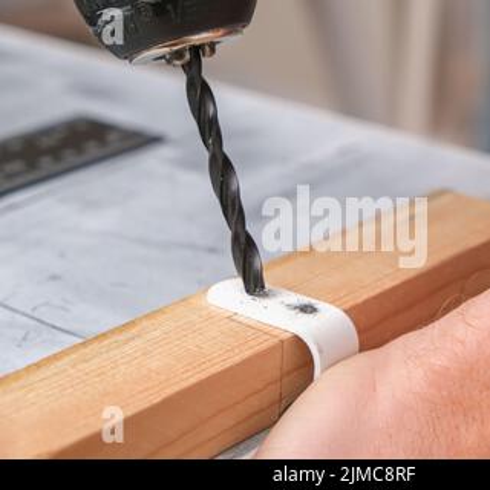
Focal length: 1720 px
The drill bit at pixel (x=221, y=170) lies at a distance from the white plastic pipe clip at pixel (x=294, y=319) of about 0.052 meters.
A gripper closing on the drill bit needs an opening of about 0.007 meters.
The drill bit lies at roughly 0.536 meters from the camera.
